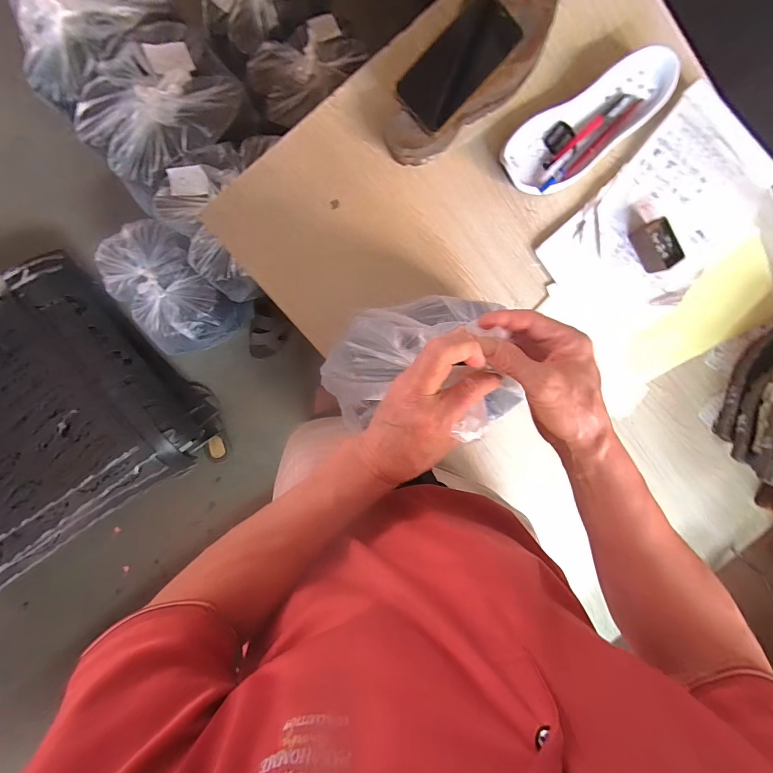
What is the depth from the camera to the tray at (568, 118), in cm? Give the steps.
Edge pixels: (507, 177), (680, 64)
Physical size parallel to the image plane: about 28.2 cm
Size in pixels = sqrt((680 - 507)^2 + (177 - 64)^2) = 207 px
Focal length: about 380 px
Depth = focal length * physical size / size in pixels = 380 * 28.2 / 207 = 51.8 cm
